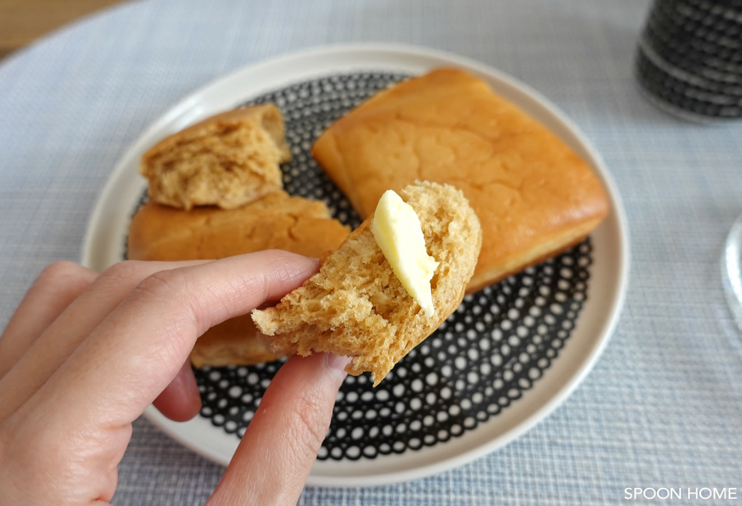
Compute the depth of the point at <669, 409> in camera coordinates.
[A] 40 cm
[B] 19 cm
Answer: [B]
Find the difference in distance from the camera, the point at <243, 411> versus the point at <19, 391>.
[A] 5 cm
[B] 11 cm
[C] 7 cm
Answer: [A]
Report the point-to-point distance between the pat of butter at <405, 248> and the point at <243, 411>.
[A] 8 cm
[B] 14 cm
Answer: [A]
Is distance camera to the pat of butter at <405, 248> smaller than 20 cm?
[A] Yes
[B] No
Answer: [A]
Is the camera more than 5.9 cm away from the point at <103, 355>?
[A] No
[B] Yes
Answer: [B]
